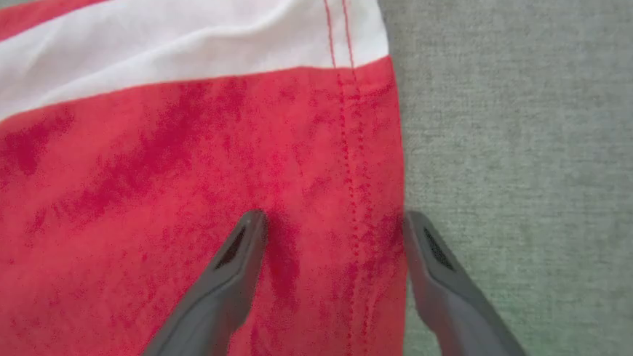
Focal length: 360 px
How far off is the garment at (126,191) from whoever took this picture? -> 4.6 in.
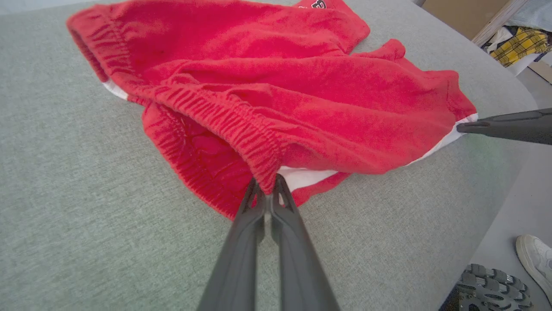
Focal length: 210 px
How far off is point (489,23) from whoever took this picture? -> 29.5 in.
